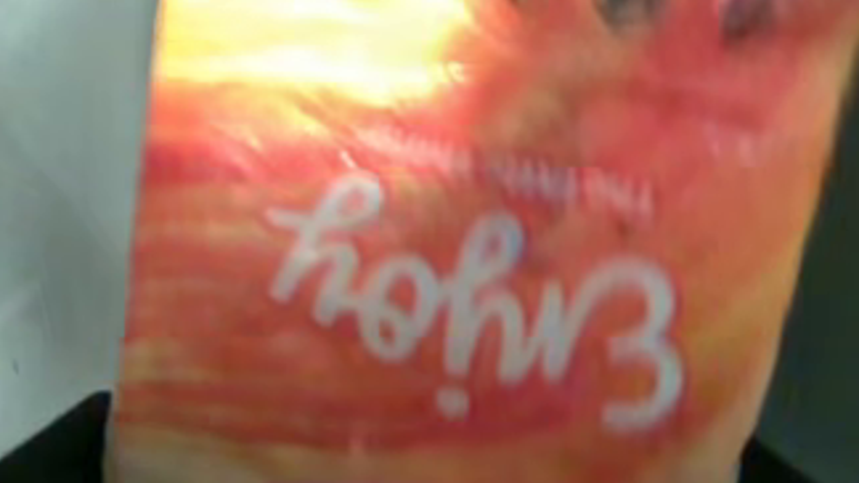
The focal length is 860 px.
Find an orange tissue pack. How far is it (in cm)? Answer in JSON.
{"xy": [505, 67], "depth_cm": 6.3}
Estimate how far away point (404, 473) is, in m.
0.065
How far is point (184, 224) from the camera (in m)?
0.065
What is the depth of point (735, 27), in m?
0.064
